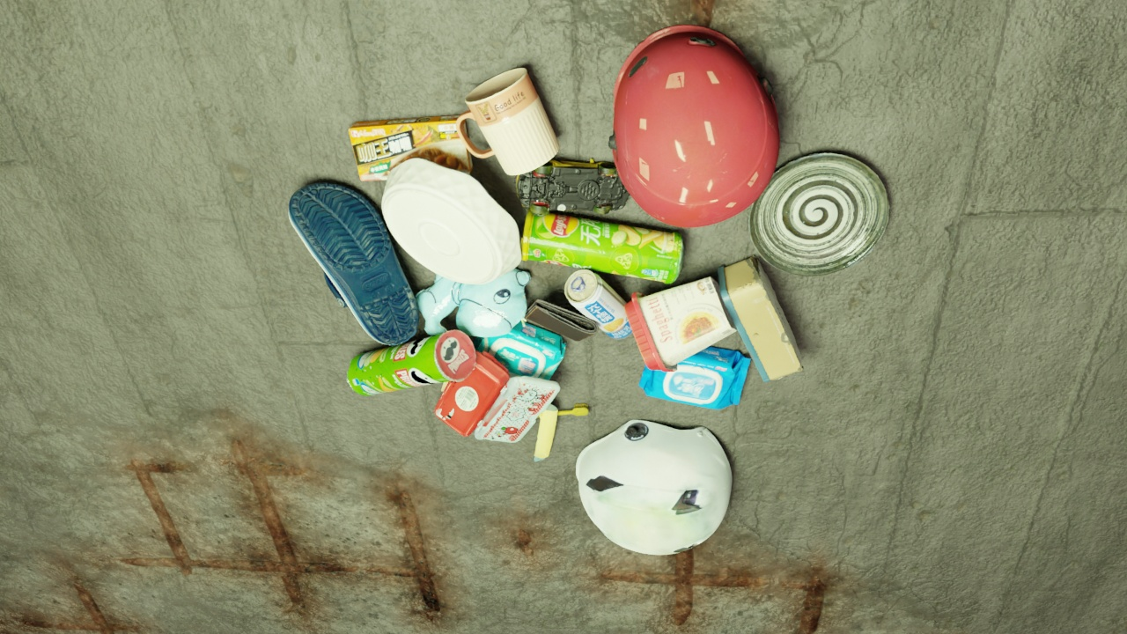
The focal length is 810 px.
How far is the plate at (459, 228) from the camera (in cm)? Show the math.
Endpoints: (392, 168), (500, 276)
Actual size: about 20.3 cm
Size in the image = sqrt((500 - 392)^2 + (276 - 168)^2) = 153 px
Depth = focal length * actual size / size in the image = 810 * 20.3 / 153 = 107.5 cm
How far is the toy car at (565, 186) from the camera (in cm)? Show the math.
Endpoints: (516, 191), (628, 194)
Actual size: about 14.8 cm
Size in the image = sqrt((628 - 516)^2 + (194 - 191)^2) = 112 px
Depth = focal length * actual size / size in the image = 810 * 14.8 / 112 = 107.0 cm
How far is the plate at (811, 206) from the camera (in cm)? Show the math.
Endpoints: (750, 213), (889, 213)
Actual size: about 18.4 cm
Size in the image = 889 - 750 = 139 px
Depth = focal length * actual size / size in the image = 810 * 18.4 / 139 = 107.2 cm
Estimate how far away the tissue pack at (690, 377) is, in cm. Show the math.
Endpoints: (643, 369), (743, 388)
Actual size: about 15.3 cm
Size in the image = sqrt((743 - 643)^2 + (388 - 369)^2) = 102 px
Depth = focal length * actual size / size in the image = 810 * 15.3 / 102 = 121.5 cm
